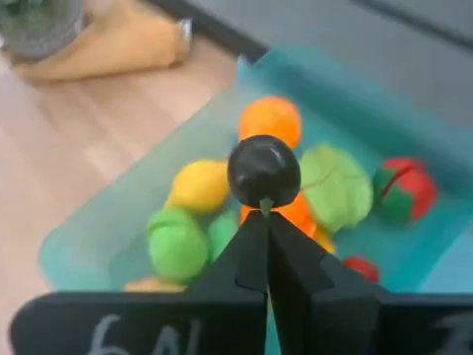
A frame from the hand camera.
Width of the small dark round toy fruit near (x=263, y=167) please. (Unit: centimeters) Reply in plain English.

Something like 2.6 centimeters.

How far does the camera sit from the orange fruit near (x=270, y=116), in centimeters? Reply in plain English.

Approximately 25.8 centimeters.

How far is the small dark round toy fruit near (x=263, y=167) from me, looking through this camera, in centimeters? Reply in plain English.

The depth is 11.0 centimeters.

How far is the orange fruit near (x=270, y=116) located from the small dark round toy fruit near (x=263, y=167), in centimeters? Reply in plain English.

roughly 15.5 centimeters

